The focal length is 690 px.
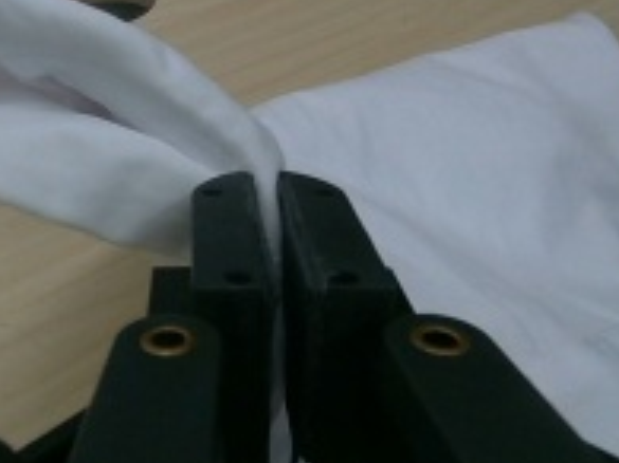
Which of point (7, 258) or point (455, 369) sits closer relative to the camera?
point (455, 369)

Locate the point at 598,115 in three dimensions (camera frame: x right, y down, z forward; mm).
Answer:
(104, -43, 265)

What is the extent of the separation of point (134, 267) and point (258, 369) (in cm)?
15.6

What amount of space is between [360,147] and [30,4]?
0.500 feet

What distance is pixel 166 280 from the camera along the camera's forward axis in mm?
89

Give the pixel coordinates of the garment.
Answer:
(525, 153)

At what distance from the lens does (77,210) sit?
0.410ft

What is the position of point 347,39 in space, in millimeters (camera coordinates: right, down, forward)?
(17, -88, 317)

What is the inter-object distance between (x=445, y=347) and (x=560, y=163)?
189 mm

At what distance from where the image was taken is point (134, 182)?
0.409ft

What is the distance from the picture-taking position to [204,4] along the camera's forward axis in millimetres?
327

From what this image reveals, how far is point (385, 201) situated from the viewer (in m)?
0.238

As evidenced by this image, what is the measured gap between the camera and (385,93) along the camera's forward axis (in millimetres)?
264

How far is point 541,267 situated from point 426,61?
0.098m

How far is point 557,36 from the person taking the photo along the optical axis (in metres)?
0.287

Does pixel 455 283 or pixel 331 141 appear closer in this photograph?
pixel 455 283

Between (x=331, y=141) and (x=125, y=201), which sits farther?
(x=331, y=141)

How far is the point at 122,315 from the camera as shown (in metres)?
0.214
